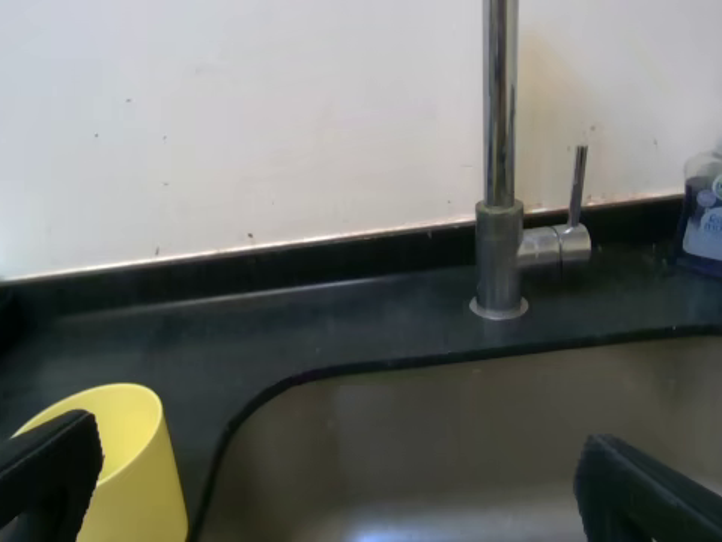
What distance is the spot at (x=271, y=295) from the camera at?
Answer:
0.519m
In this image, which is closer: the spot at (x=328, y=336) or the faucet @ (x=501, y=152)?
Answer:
The faucet @ (x=501, y=152)
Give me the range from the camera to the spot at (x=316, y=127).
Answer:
0.472m
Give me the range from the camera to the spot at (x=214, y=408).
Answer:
0.370m
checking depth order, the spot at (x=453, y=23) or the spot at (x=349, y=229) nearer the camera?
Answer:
The spot at (x=453, y=23)
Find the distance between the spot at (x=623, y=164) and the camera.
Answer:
0.496m
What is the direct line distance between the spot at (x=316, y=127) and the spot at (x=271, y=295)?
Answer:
0.179m
